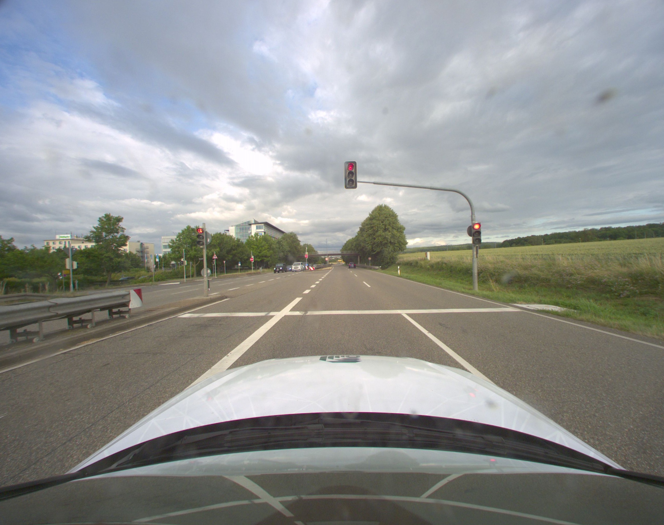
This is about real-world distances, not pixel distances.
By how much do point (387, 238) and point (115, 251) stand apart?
51.0m

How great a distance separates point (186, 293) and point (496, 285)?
58.7 ft

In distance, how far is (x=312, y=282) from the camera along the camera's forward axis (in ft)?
64.2

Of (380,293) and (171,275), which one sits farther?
(171,275)

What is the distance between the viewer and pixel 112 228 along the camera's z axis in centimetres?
4438

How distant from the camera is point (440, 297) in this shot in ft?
33.7

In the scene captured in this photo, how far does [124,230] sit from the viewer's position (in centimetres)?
4761

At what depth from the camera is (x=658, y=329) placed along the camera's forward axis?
5032 millimetres

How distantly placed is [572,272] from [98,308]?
56.6 ft

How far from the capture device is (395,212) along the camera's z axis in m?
53.9

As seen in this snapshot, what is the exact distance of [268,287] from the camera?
16.4m

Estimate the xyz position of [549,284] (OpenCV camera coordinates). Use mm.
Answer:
(10182, 1093, 11875)

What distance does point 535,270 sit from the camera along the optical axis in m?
13.0

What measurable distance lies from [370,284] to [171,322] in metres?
11.8

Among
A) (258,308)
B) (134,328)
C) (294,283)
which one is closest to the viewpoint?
(134,328)

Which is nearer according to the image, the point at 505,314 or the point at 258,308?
the point at 505,314

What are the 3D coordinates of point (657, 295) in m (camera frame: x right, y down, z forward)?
(10.21, 1.09, 7.90)

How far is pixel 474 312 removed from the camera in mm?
7210

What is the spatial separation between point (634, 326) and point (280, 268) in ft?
159

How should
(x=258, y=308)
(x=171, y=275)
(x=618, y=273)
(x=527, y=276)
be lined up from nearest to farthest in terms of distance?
1. (x=258, y=308)
2. (x=618, y=273)
3. (x=527, y=276)
4. (x=171, y=275)

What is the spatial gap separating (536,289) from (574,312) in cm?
627

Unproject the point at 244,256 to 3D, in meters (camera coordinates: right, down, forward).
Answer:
(-22.92, -1.15, 61.49)

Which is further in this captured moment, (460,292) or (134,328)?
(460,292)
